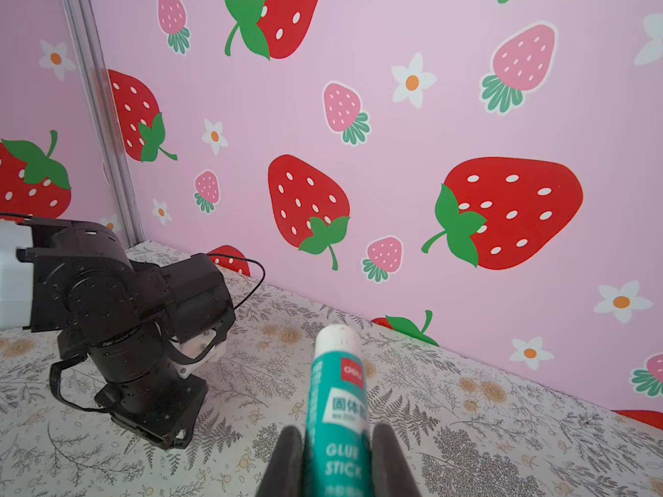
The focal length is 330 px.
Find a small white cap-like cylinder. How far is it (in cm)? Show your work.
Location: (338, 337)
Edges: (315, 341), (360, 341)
Size in pixels = 360 - 315 = 45 px
Real size ~ 1.5 cm
Depth = focal length * real size / size in pixels = 330 * 1.5 / 45 = 11.0 cm
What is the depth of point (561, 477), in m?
0.42
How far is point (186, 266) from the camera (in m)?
0.32
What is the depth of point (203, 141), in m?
0.64
